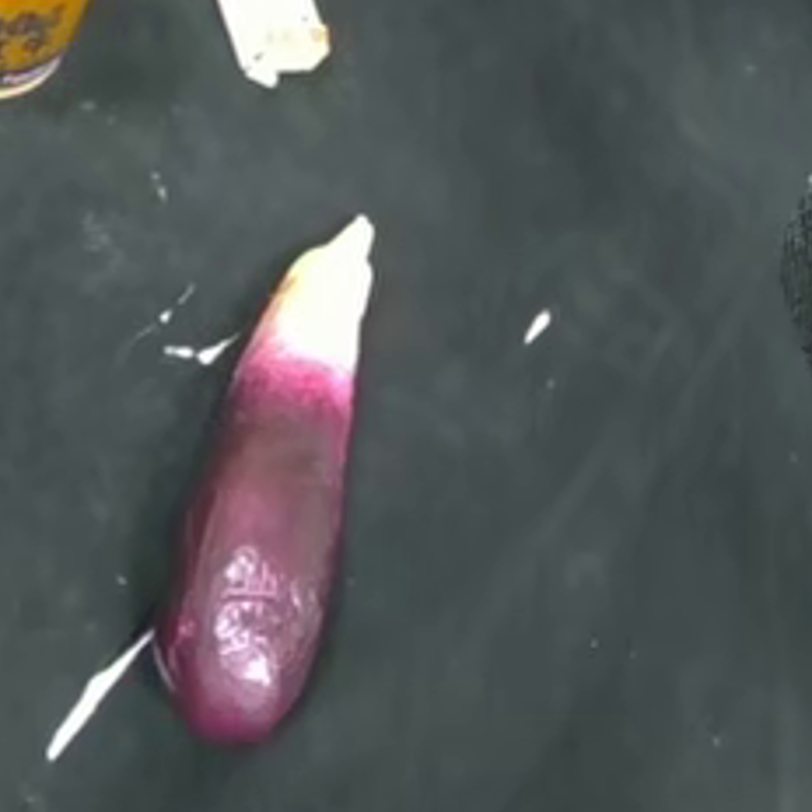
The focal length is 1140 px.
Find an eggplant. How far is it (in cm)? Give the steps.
Location: (264, 526)
Edge pixels: (208, 458), (343, 494)
Size in the image = √((343 - 208)² + (494 - 458)²) = 140 px
Physical size ≈ 3.7 cm
Depth = focal length · physical size / size in the image = 1140 · 3.7 / 140 = 30.1 cm
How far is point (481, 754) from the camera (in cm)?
32.3
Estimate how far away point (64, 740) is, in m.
0.277
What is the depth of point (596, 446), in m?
0.391
